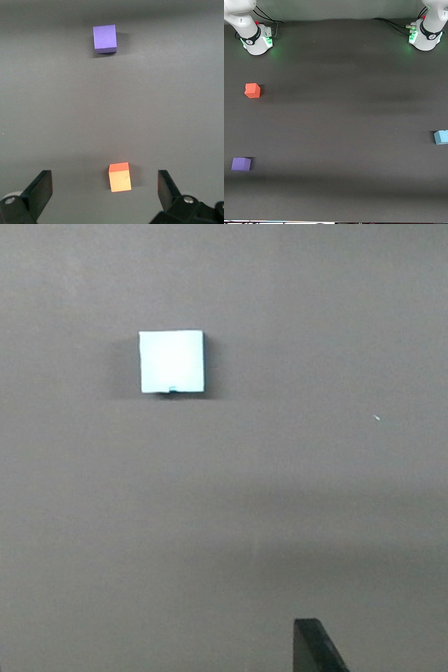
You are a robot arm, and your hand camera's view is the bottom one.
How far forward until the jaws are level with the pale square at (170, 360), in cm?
38.1 cm.
